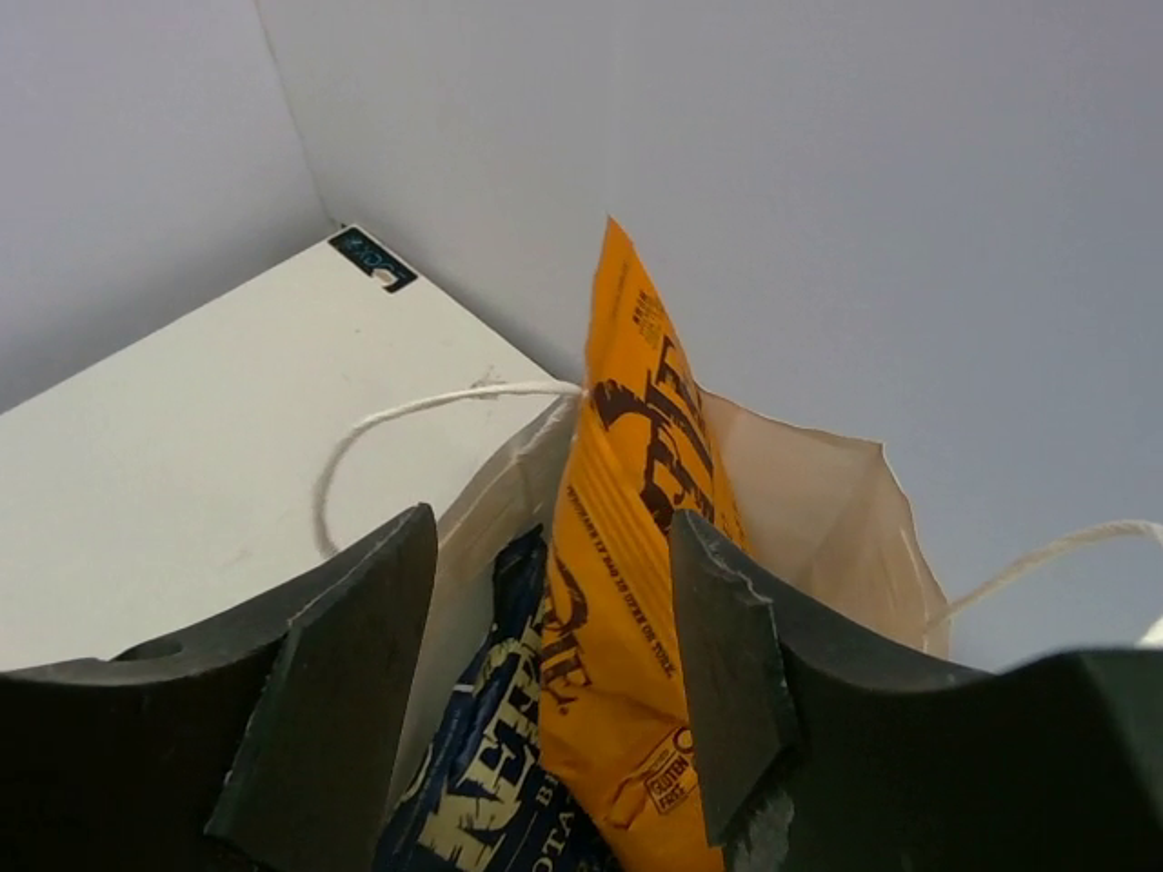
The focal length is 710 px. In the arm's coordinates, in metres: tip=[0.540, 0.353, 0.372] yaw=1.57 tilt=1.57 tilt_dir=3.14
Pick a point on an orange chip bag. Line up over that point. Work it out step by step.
Orange chip bag: pixel (636, 600)
Going straight down, the gripper lands at: (553, 604)
Gap right in the image ≈ 0.021 m
Gap up in the image ≈ -0.001 m
Image right, in the arm's axes = (cos(yaw), sin(yaw)) = (cos(1.57), sin(1.57)) = (0.001, 1.000)
Image up, in the arm's axes = (-sin(yaw), cos(yaw)) = (-1.000, 0.001)
Move = gap right · image right + gap up · image up = 0.021 · (0.001, 1.000) + (-0.001) · (-1.000, 0.001) = (0.001, 0.021) m
Target = tip + move = (0.540, 0.353) + (0.001, 0.021) = (0.541, 0.374) m
Distance to move = √(0.001² + 0.021²) = 0.021 m
Lined up to begin with (within 0.02 m)? 0.021 ≥ 0.02, so no
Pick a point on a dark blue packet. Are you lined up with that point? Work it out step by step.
Dark blue packet: pixel (477, 782)
Going straight down, the gripper lands at: (553, 604)
Gap right in the image ≈ -0.030 m
Gap up in the image ≈ -0.012 m
Image right, in the arm's axes = (cos(yaw), sin(yaw)) = (cos(1.57), sin(1.57)) = (0.001, 1.000)
Image up, in the arm's axes = (-sin(yaw), cos(yaw)) = (-1.000, 0.001)
Move = gap right · image right + gap up · image up = -0.030 · (0.001, 1.000) + (-0.012) · (-1.000, 0.001) = (0.012, -0.030) m
Target = tip + move = (0.540, 0.353) + (0.012, -0.030) = (0.552, 0.323) m
Distance to move = √(0.012² + (-0.030)²) = 0.032 m
Lined up (within 0.02 m)? 0.032 ≥ 0.02, so no
